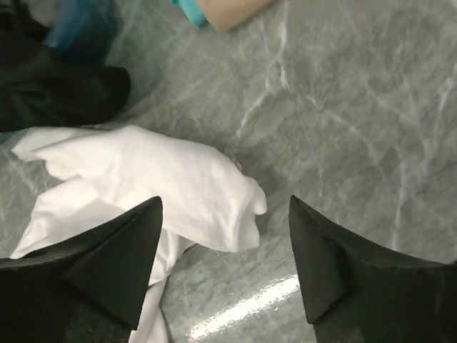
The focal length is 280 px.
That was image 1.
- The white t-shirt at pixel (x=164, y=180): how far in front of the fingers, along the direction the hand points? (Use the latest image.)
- Around 62 millimetres to go.
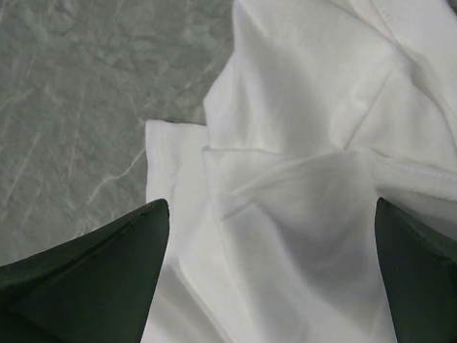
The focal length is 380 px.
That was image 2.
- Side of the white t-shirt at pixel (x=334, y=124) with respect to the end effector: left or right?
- From what I can see, right.
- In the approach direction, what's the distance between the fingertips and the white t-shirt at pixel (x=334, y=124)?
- 33 millimetres more.
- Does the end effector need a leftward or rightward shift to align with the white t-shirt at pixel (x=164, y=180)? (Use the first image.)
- Confirmed: left.
